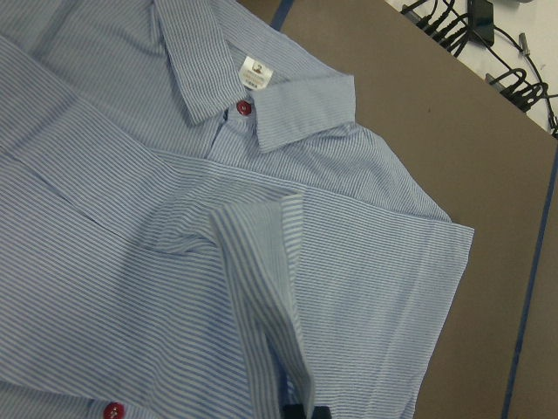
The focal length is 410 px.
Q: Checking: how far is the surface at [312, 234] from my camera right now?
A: Maybe 0.347 m.
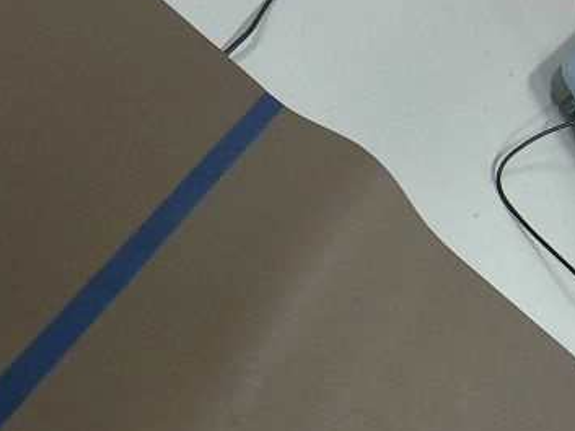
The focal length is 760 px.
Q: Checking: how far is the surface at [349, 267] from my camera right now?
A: Maybe 0.308 m.
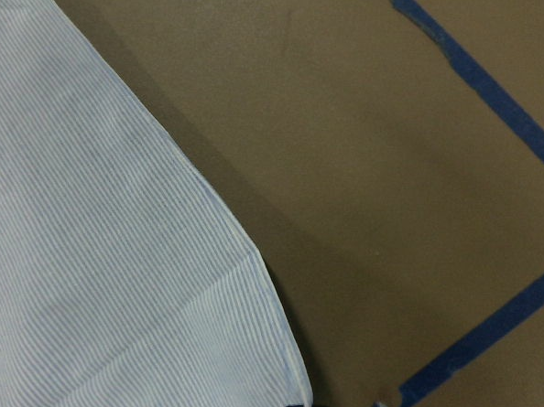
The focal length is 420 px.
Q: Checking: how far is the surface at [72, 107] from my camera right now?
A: Maybe 0.229 m.
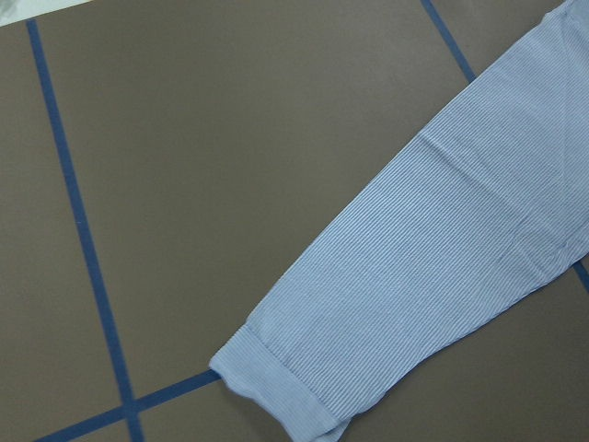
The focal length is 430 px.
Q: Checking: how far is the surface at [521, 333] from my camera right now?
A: Maybe 0.364 m.
